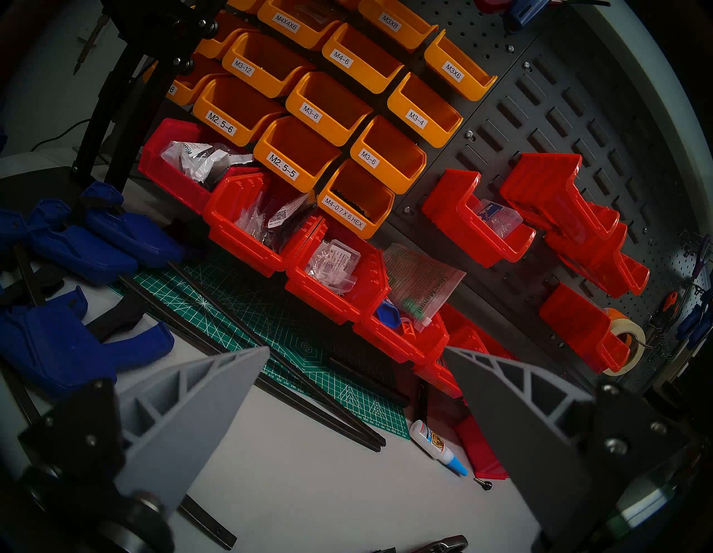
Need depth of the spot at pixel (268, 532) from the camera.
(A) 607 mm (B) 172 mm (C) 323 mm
(B)

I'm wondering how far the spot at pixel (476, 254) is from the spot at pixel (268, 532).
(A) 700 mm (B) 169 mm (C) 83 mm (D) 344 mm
(D)

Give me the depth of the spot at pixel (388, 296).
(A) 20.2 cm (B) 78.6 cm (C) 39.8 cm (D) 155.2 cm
(C)

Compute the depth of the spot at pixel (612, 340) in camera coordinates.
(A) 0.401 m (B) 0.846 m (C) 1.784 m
(A)

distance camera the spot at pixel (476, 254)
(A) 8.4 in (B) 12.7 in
(B)

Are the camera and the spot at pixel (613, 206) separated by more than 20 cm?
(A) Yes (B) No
(A)

